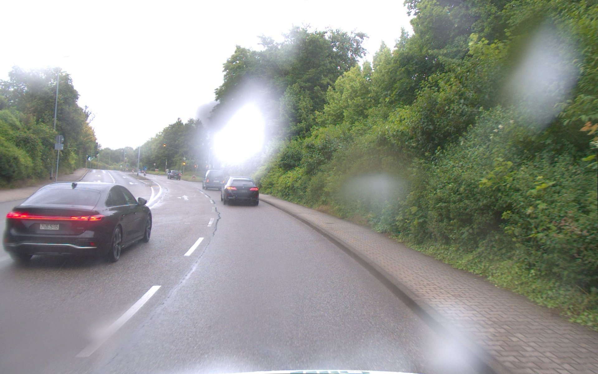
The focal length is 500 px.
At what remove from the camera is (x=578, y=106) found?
23.0 feet

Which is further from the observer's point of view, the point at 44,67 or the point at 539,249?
the point at 44,67

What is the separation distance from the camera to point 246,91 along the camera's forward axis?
57.6m

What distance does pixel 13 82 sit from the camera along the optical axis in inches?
1749

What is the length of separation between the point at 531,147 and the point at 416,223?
368cm

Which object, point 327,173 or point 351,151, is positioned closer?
point 351,151

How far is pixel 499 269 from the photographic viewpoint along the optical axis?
26.3ft

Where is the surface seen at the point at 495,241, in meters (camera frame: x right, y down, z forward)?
(3.29, 0.94, 8.64)

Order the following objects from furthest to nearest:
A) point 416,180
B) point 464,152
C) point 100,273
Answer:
point 416,180
point 464,152
point 100,273

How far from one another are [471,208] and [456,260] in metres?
1.09

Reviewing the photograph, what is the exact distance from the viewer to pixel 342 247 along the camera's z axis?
11.8 meters

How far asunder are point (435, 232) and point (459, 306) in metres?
5.25

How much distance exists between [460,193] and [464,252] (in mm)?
1056

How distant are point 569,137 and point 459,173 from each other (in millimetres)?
2184

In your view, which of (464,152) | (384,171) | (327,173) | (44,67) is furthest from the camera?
(44,67)

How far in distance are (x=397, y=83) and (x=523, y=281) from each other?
17641 mm

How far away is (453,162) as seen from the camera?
10.0 m

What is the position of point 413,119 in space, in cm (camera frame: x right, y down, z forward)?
(272, -153, 1247)

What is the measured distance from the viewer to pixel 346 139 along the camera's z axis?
949 inches

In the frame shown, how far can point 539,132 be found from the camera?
317 inches

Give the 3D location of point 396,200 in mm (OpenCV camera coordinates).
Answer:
(2464, 413, 13406)

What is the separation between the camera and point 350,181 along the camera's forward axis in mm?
20642

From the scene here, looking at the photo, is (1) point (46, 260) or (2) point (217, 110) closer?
(1) point (46, 260)
